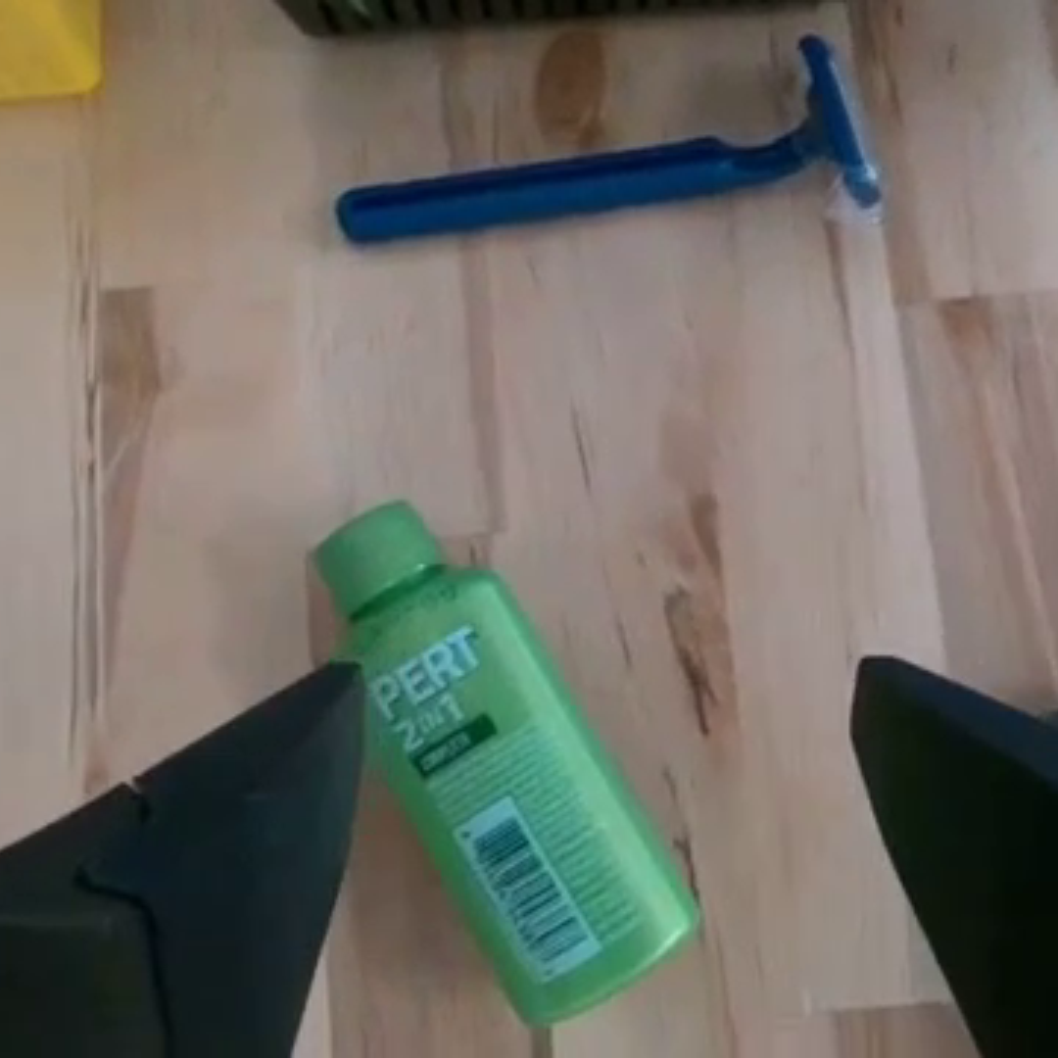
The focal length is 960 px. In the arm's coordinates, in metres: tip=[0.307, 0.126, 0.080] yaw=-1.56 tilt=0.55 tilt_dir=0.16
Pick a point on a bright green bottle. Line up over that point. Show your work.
Bright green bottle: pixel (495, 762)
Where the gripper would land: (627, 700)
Error right in the picture ≈ -0.023 m
Error up in the picture ≈ -0.012 m
Picture right, in the arm's axes = (cos(yaw), sin(yaw)) = (cos(-1.56), sin(-1.56)) = (0.011, -1.000)
Picture up, in the arm's axes = (-sin(yaw), cos(yaw)) = (1.000, 0.011)
Move = error right × picture right + error up × picture up = -0.023 × (0.011, -1.000) + (-0.012) × (1.000, 0.011) = (-0.012, 0.023) m
Goal = tip + move = (0.307, 0.126) + (-0.012, 0.023) = (0.295, 0.149) m
Length of the move = √((-0.012)² + 0.023²) = 0.026 m
Lined up before moving (within 0.02 m)? 0.026 ≥ 0.02, so no
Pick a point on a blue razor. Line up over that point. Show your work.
Blue razor: pixel (606, 177)
Where the gripper would land: (627, 700)
Error right in the picture ≈ -0.003 m
Error up in the picture ≈ 0.110 m
Picture right, in the arm's axes = (cos(yaw), sin(yaw)) = (cos(-1.56), sin(-1.56)) = (0.011, -1.000)
Picture up, in the arm's axes = (-sin(yaw), cos(yaw)) = (1.000, 0.011)
Move = error right × picture right + error up × picture up = -0.003 × (0.011, -1.000) + 0.110 × (1.000, 0.011) = (0.110, 0.004) m
Goal = tip + move = (0.307, 0.126) + (0.110, 0.004) = (0.417, 0.130) m
Length of the move = √(0.110² + 0.004²) = 0.110 m
Lined up before moving (within 0.02 m)? 0.110 ≥ 0.02, so no
